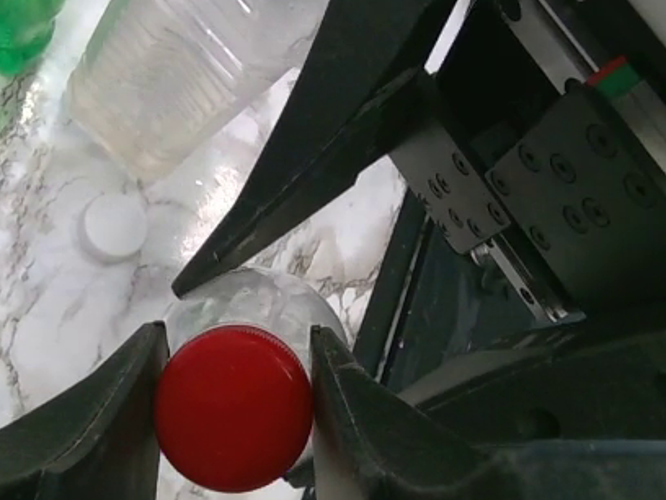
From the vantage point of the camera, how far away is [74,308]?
34.5cm

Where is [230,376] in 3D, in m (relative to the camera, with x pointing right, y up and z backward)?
(-0.019, -0.024, -0.119)

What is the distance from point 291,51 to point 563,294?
14.6 centimetres

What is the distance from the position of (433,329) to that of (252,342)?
0.39 metres

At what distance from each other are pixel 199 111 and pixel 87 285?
124mm

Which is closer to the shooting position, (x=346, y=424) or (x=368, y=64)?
(x=346, y=424)

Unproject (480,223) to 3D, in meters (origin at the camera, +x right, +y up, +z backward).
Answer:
(0.039, 0.007, -0.174)

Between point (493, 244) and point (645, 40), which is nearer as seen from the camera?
point (645, 40)

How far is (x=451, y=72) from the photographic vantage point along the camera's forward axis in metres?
0.16

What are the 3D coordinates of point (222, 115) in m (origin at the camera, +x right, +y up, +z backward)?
(-0.054, 0.065, -0.308)

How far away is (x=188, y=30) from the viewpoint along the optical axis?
0.26 metres

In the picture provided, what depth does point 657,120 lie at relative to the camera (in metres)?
0.11

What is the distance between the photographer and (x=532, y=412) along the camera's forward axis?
0.14 m

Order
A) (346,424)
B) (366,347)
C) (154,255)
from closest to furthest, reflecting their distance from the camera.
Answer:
(346,424), (154,255), (366,347)

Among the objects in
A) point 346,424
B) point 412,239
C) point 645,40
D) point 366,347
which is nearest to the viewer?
point 346,424

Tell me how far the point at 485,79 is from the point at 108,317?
0.27 meters

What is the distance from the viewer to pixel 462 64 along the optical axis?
156 millimetres

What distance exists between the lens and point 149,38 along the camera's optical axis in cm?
27.6

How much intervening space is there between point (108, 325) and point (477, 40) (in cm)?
27.6

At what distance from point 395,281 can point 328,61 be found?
1.188 feet

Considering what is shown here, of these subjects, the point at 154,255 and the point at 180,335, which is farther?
the point at 154,255

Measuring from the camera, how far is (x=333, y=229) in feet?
1.52

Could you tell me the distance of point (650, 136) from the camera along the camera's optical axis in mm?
110
